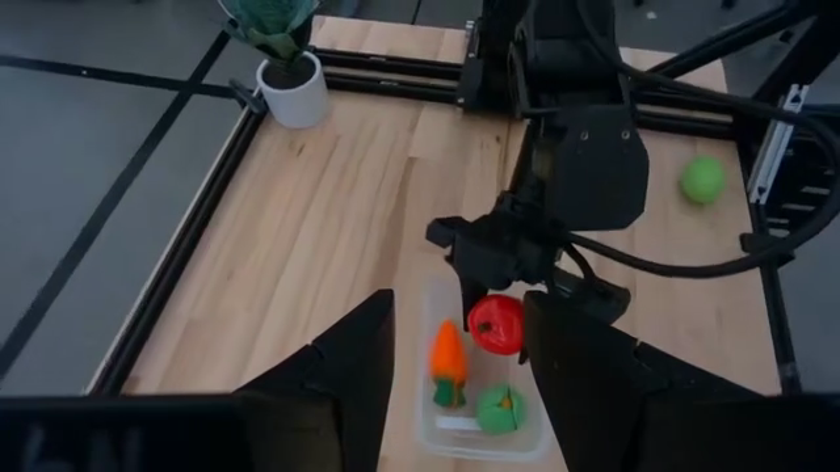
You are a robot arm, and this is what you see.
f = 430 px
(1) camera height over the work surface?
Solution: 49.7 cm
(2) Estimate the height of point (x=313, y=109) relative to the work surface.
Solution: 2.6 cm
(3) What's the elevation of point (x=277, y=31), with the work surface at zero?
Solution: 15.1 cm
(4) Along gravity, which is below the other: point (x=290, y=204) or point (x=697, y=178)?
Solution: Point (x=290, y=204)
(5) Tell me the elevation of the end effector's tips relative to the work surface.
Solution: 39.2 cm
